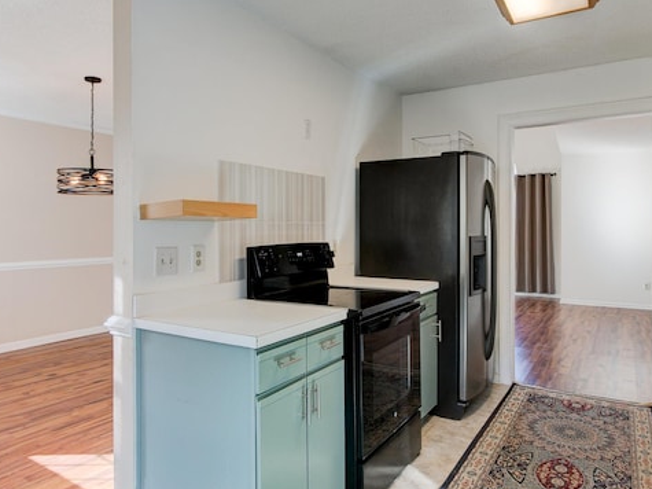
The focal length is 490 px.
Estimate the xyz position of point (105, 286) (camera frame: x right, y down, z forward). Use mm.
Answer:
(-2680, 507, 5683)

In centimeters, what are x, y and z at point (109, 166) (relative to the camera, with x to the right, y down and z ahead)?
(-267, -95, 578)

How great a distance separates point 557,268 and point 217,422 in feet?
26.8

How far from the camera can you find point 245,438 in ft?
5.21

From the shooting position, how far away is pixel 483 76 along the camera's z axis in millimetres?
3817

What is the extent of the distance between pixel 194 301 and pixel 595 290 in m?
7.71

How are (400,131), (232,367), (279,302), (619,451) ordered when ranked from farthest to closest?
(400,131)
(619,451)
(279,302)
(232,367)

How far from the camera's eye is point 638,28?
2.97m

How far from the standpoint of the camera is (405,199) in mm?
3385

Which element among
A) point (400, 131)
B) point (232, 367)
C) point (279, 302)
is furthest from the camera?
point (400, 131)

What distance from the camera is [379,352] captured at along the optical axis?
2235 millimetres

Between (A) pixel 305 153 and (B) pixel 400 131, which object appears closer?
(A) pixel 305 153

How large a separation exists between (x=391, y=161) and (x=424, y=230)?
1.75ft

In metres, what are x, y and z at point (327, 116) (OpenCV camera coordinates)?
(0.00, -0.85, 3.25)

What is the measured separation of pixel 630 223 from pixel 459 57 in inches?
235

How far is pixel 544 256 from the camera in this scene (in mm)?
8604

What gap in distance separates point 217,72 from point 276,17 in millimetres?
575

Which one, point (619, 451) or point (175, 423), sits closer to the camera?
point (175, 423)

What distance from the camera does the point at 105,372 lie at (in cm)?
412

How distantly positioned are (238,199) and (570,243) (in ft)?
24.2

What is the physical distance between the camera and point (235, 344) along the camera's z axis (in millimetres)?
1590

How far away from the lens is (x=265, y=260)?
8.04 feet

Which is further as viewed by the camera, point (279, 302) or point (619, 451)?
point (619, 451)
